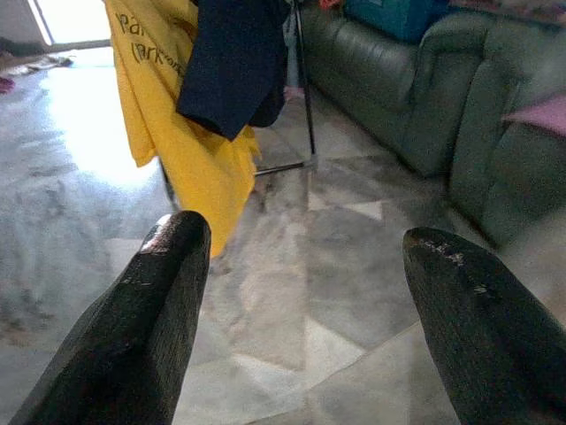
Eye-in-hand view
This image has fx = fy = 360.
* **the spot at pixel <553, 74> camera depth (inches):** 33.6
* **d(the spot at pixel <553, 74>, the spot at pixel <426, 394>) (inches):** 31.7
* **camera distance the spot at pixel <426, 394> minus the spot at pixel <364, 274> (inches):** -8.8
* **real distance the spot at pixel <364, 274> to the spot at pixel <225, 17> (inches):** 28.1
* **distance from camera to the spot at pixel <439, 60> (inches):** 43.2
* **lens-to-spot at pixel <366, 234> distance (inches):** 43.6
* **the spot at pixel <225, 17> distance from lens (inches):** 23.1
